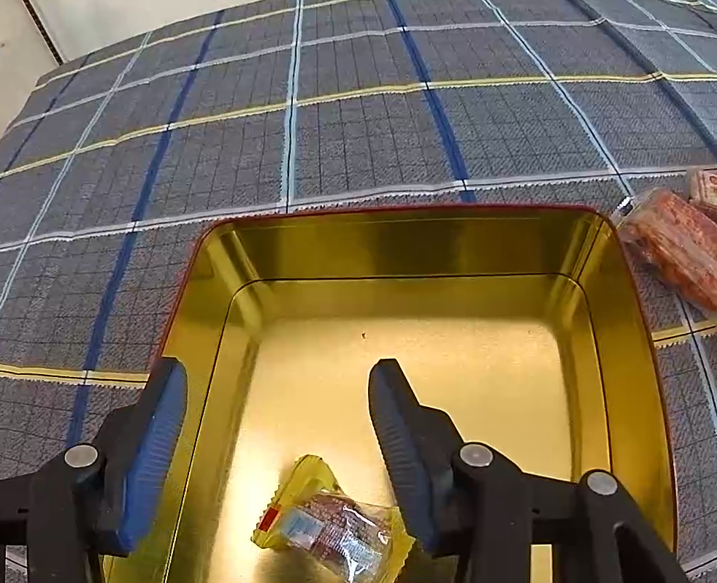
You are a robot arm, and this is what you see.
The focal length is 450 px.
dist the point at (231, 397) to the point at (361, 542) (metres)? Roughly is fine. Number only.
0.09
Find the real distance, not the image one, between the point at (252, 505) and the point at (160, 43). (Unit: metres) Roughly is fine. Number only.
0.52
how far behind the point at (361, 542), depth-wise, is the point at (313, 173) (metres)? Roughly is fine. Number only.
0.13
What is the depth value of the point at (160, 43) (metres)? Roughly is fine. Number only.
0.45
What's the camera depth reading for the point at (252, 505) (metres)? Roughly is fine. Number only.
0.17
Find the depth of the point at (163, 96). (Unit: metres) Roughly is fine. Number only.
0.36
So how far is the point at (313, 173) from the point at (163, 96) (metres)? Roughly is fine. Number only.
0.21
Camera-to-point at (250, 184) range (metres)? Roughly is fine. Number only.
0.27
